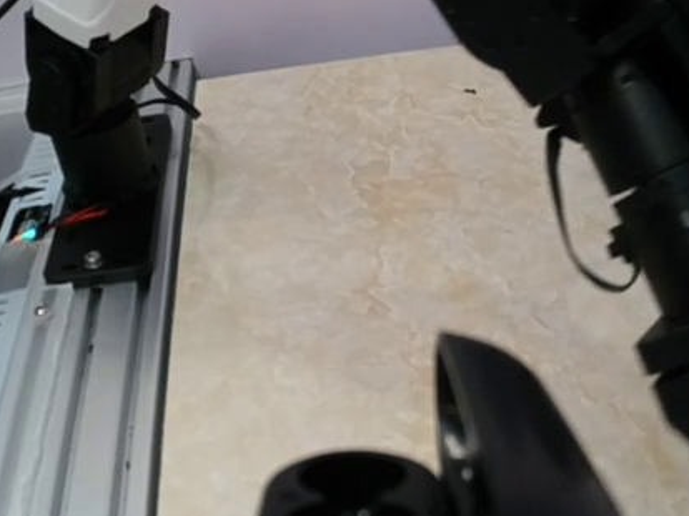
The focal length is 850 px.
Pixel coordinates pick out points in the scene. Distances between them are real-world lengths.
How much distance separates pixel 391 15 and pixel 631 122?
480 mm

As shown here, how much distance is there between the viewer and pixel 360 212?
0.551 meters

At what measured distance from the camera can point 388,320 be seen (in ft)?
1.540

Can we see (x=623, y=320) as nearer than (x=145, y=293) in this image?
Yes

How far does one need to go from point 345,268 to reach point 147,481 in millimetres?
178

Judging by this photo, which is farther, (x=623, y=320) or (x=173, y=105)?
(x=173, y=105)

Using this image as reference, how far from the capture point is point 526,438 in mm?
96

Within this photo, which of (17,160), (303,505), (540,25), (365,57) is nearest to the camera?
(303,505)

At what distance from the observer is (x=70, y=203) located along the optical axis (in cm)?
56.9

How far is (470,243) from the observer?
513 millimetres

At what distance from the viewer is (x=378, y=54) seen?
2.585 feet

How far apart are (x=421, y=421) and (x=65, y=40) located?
0.294 metres

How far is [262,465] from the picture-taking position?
399 mm

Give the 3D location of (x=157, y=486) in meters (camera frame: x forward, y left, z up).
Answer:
(0.399, 0.090, -0.111)

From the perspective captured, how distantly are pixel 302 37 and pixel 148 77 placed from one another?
268 millimetres

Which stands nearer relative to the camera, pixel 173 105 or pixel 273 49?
pixel 173 105

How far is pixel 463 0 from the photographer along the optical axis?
31.5cm

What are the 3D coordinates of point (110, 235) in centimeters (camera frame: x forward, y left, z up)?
(53.9, 15.2, 1.4)

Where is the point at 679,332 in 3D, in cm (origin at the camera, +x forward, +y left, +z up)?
(30.1, -12.4, -2.8)

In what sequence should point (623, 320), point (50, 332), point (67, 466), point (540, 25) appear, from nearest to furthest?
point (540, 25), point (67, 466), point (623, 320), point (50, 332)

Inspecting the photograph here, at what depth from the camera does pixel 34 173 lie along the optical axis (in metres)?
0.634

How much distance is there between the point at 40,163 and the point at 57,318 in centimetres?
20.1

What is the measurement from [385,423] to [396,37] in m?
0.467
